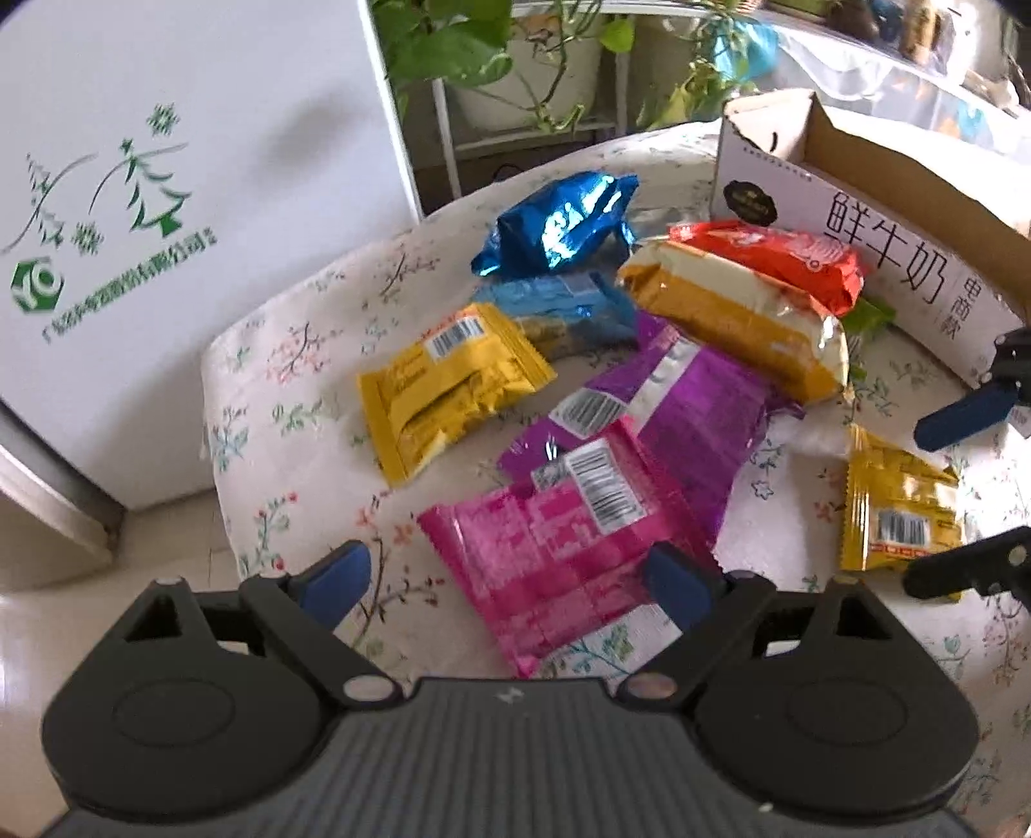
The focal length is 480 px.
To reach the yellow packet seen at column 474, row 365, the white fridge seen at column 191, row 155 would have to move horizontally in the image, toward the right.
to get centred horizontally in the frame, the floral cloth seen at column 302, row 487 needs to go right.
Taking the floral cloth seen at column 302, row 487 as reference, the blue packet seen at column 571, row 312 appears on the right side in the photo.
